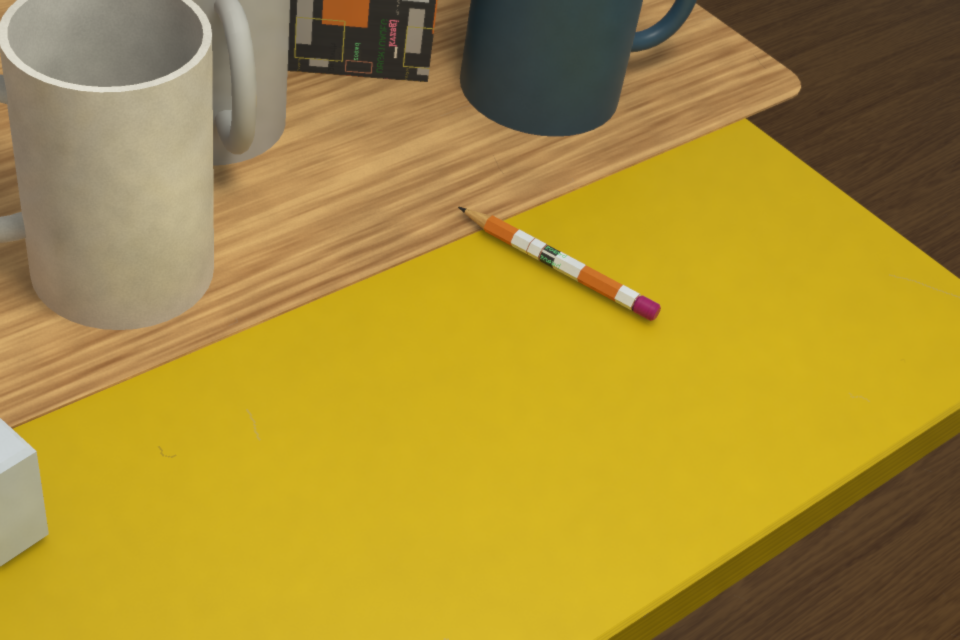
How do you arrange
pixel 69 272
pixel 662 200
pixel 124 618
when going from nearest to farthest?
pixel 124 618 → pixel 69 272 → pixel 662 200

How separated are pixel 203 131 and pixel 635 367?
0.637 feet

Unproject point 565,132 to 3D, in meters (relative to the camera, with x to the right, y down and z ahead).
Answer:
(0.041, -0.089, 0.663)

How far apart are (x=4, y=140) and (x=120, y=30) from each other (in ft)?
0.385

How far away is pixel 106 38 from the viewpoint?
1.723 ft

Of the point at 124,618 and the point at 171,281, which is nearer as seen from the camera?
the point at 124,618

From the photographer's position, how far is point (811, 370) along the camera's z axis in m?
0.573

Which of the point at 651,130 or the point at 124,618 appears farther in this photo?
the point at 651,130

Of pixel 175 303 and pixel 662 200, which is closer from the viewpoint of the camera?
pixel 175 303

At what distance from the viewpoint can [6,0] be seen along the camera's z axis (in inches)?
26.99

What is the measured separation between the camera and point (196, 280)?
0.546 m

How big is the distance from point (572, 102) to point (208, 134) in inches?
8.01

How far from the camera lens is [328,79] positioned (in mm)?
673

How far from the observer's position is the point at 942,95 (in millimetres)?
2110

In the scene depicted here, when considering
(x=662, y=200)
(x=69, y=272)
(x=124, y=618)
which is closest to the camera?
(x=124, y=618)

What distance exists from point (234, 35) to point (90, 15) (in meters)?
0.056

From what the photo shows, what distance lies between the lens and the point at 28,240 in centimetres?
52.9

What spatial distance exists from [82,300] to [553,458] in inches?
7.42

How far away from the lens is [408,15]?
0.654 metres

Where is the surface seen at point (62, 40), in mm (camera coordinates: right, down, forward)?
(-155, -104, 517)

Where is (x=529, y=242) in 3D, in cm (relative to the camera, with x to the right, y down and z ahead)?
(2.1, -3.3, 59.5)

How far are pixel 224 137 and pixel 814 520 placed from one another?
0.944ft

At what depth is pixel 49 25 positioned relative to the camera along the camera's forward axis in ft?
1.667
